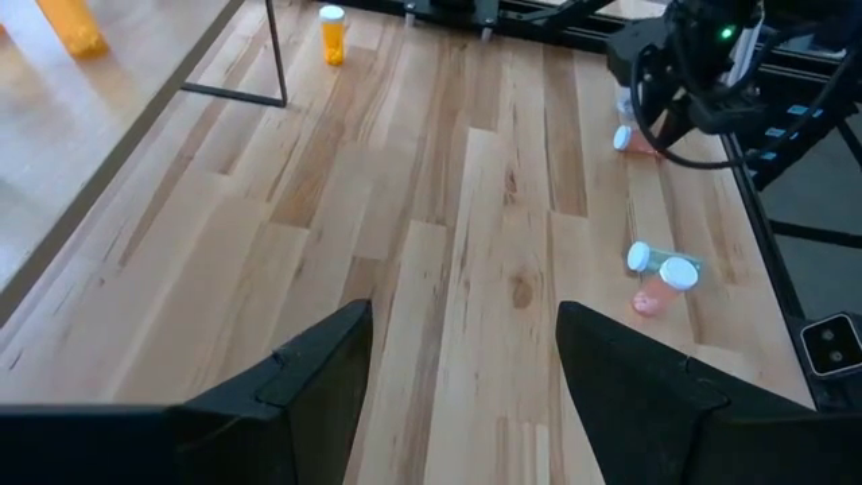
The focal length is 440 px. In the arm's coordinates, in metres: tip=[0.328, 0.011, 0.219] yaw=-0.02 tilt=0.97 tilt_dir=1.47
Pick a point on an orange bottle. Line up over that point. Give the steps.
Orange bottle: at (85, 31)
Where the gripper would land: (412, 470)
Gap right in the picture ≈ -0.219 m
Gap up in the picture ≈ 0.215 m
Picture right, in the arm's axes = (cos(yaw), sin(yaw)) = (cos(-0.02), sin(-0.02)) = (1.000, -0.020)
Picture up, in the arm's axes = (-sin(yaw), cos(yaw)) = (0.020, 1.000)
Move = gap right × picture right + gap up × picture up = -0.219 × (1.000, -0.020) + 0.215 × (0.020, 1.000) = (-0.215, 0.219) m
Target = tip + move = (0.328, 0.011) + (-0.215, 0.219) = (0.113, 0.230) m
Length of the move = √((-0.215)² + 0.219²) = 0.307 m
Lined up before moving (within 0.02 m)? 0.307 ≥ 0.02, so no
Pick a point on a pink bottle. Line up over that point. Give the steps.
Pink bottle: at (675, 280)
Where the gripper would land: (412, 470)
Gap right in the picture ≈ 0.199 m
Gap up in the picture ≈ 0.128 m
Picture right, in the arm's axes = (cos(yaw), sin(yaw)) = (cos(-0.02), sin(-0.02)) = (1.000, -0.020)
Picture up, in the arm's axes = (-sin(yaw), cos(yaw)) = (0.020, 1.000)
Move = gap right × picture right + gap up × picture up = 0.199 × (1.000, -0.020) + 0.128 × (0.020, 1.000) = (0.202, 0.124) m
Target = tip + move = (0.328, 0.011) + (0.202, 0.124) = (0.530, 0.135) m
Length of the move = √(0.202² + 0.124²) = 0.237 m
Lined up before moving (within 0.02 m)? 0.237 ≥ 0.02, so no
